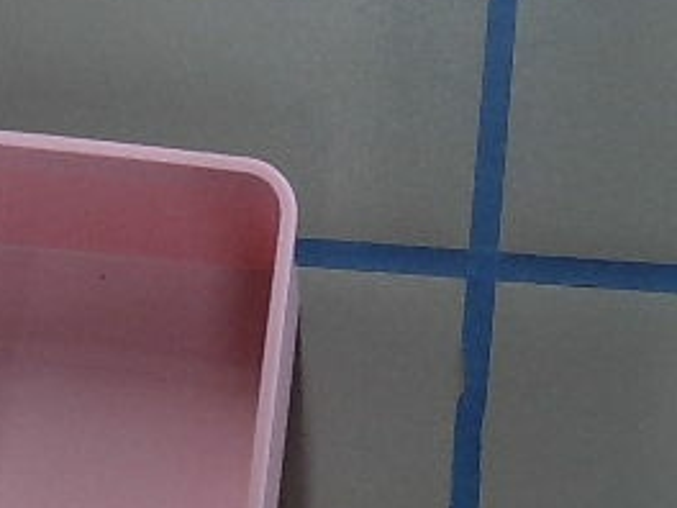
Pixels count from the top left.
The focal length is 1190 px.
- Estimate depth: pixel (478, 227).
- approximately 42.0 cm
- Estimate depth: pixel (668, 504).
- approximately 39.6 cm
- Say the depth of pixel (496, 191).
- approximately 42.3 cm
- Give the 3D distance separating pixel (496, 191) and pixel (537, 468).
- approximately 9.9 cm
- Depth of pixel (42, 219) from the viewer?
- approximately 39.3 cm
